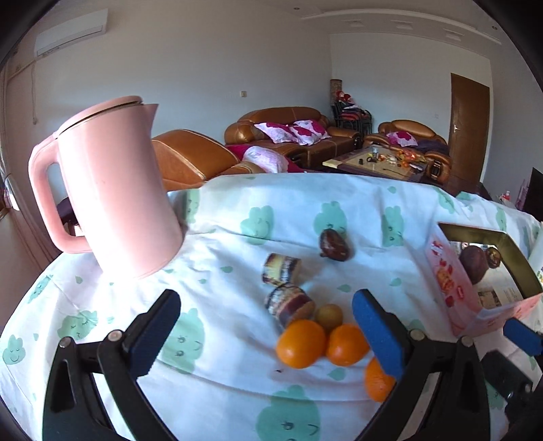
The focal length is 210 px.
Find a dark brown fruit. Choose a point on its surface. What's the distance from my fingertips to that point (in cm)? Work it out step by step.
Where the fingertips would meet: pixel (265, 286), depth ~ 13.1 cm
Dark brown fruit: pixel (334, 245), depth ~ 22.5 cm
Ahead = object depth - fingertip depth = 22.5 - 13.1 = 9.4 cm
Right of the fingertips ~ 7.8 cm
Down from the fingertips ~ -2.0 cm
Total distance = sqrt(ahead**2 + right**2 + down**2) = sqrt(9.4**2 + 7.8**2 + (-2.0)**2) = 12.4 cm
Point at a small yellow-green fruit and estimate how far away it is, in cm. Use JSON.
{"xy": [328, 316], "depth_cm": 15.5}
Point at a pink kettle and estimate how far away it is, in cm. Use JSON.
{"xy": [115, 200], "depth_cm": 18.3}
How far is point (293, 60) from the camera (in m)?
2.595
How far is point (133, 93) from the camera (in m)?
1.375
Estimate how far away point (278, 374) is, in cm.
13.4
